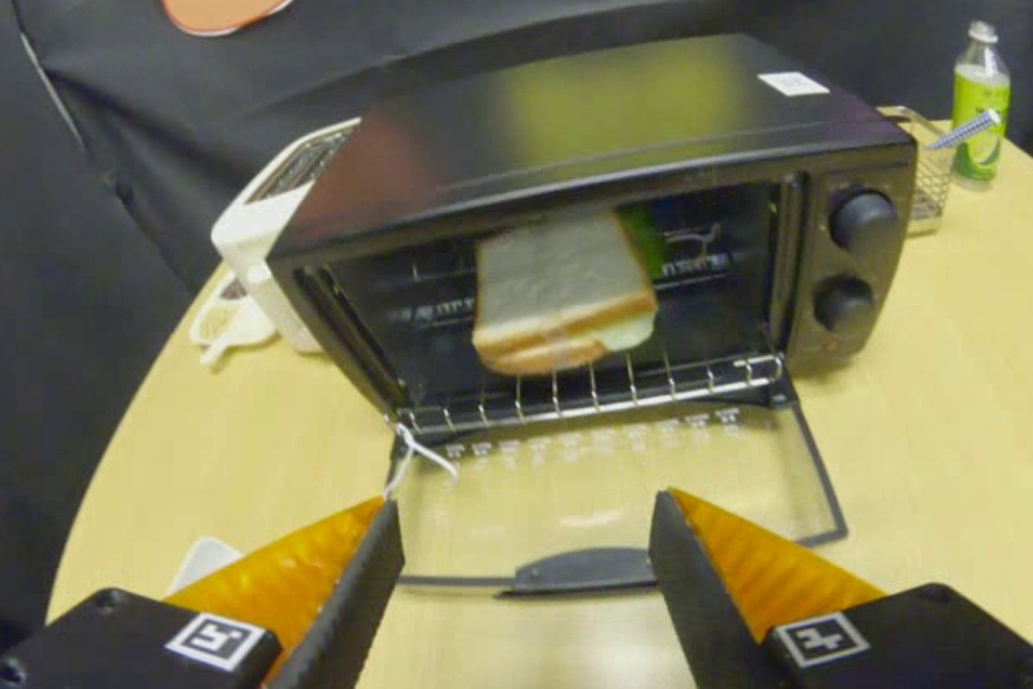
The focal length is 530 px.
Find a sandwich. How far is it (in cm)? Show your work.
Location: (569, 305)
Opposite edges: (476, 312), (647, 273)
Size in pixels = sqrt((647 - 476)^2 + (312 - 273)^2) = 175 px
Real size: about 10.2 cm
Distance = focal length * real size / size in pixels = 530 * 10.2 / 175 = 30.9 cm
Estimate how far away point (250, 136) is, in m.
0.672
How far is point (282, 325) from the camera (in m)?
0.451
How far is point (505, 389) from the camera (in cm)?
34.7
